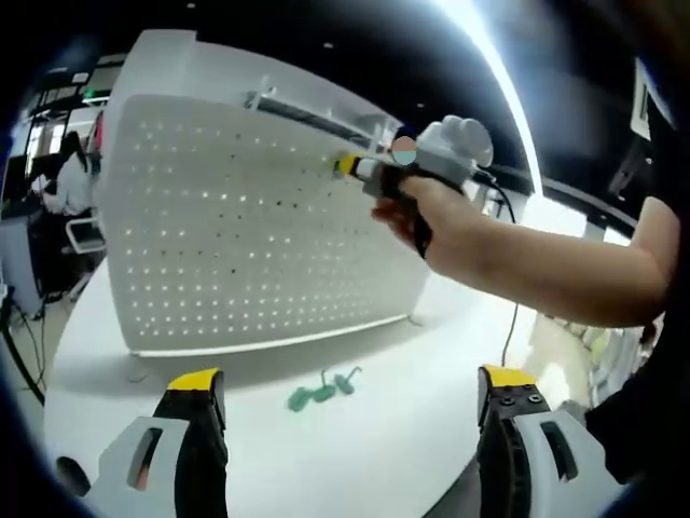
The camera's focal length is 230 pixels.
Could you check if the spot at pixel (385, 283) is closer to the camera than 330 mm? No
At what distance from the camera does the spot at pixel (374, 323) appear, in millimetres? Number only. 569
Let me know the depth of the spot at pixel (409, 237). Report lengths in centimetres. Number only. 26.1
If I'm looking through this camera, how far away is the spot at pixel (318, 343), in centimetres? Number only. 44.2
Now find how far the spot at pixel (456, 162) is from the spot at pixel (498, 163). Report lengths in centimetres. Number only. 485.5
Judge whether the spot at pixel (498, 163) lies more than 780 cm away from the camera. No
